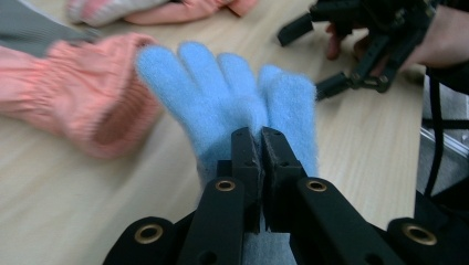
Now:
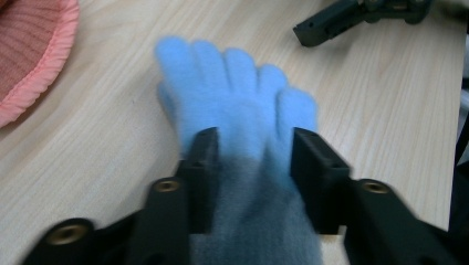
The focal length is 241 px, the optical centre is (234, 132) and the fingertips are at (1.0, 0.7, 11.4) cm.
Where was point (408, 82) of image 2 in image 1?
[382, 129]
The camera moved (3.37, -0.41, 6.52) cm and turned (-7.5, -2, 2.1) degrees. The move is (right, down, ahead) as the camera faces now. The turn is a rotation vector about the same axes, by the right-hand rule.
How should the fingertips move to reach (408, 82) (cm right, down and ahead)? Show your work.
In image 1: (382, 129)
Lens distortion: small, but the shift is too small to rely on once the turn is undone
Depth ≈ 18.4 cm
Right of the camera ≈ 13.5 cm
Down from the camera ≈ -3.9 cm
Offset = (right, down, depth) - fingertips = (13.5, -3.9, 18.4) - (1.0, 0.7, 11.4) = (12.5, -4.6, 7.0) cm
Would closing now pinch that exact spot? no
